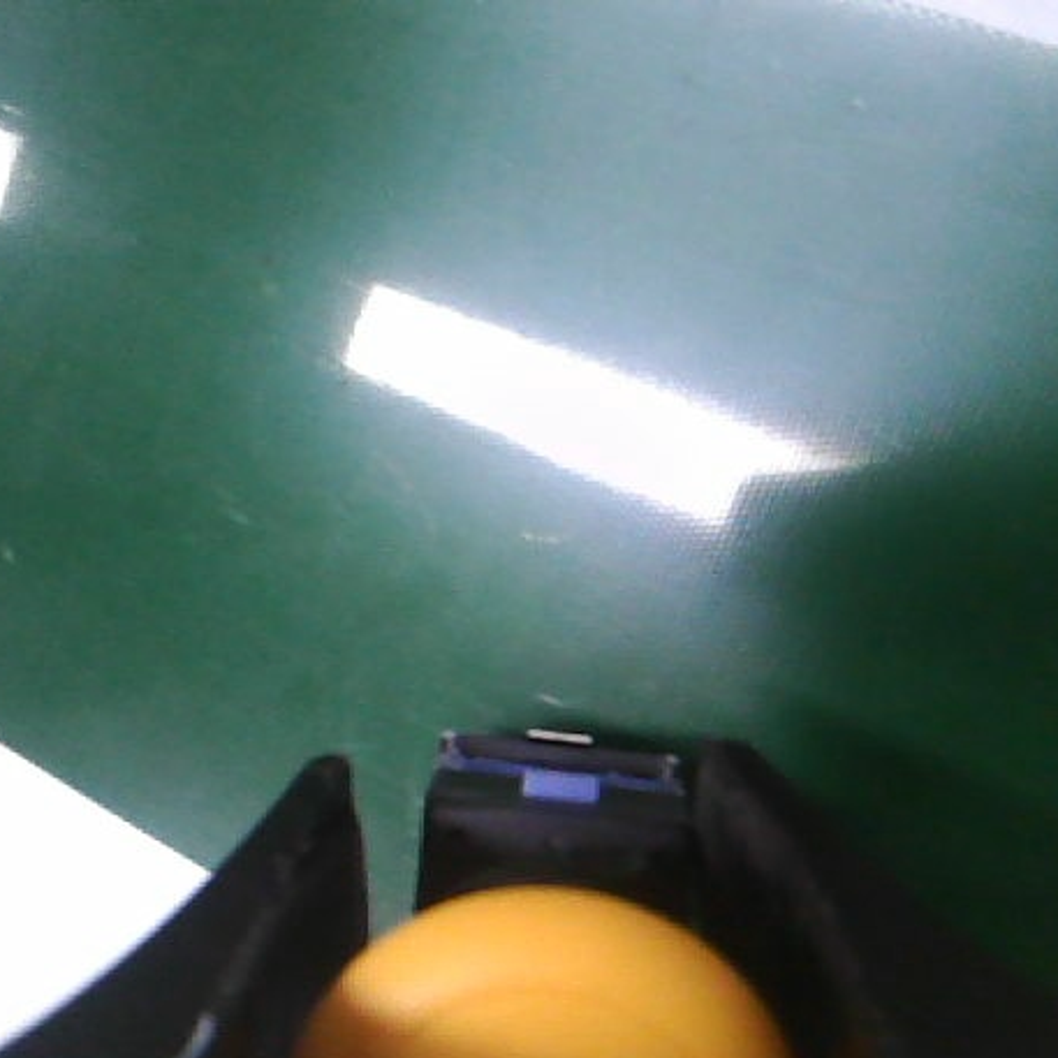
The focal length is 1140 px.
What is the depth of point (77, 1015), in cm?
7.2
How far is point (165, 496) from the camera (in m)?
0.178
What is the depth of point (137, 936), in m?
0.258
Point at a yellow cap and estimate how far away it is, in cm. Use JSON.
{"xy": [517, 996], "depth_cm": 8.2}
